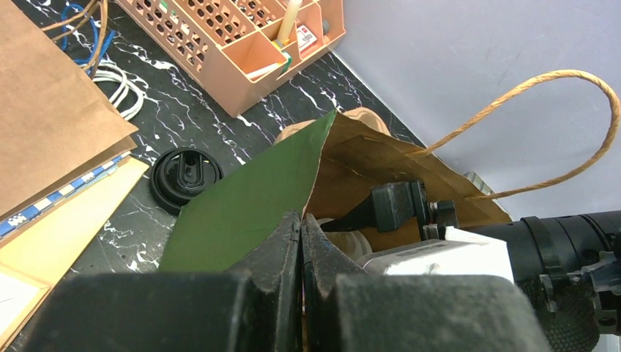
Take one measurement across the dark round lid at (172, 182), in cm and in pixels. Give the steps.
Actual size ≈ 8.4 cm
Opposite edges: (154, 198), (207, 153)
Apparent size = √((207 - 154)² + (198 - 153)²) = 70 px
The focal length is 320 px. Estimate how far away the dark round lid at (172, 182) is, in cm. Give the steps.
Distance = focal length · actual size / apparent size = 320 · 8.4 / 70 = 38.4 cm
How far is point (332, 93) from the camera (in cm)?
61.6
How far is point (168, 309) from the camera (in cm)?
3.1
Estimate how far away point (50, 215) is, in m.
0.32
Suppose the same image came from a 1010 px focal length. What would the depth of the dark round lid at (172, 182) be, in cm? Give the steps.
Distance = focal length · actual size / apparent size = 1010 · 8.4 / 70 = 121.2 cm
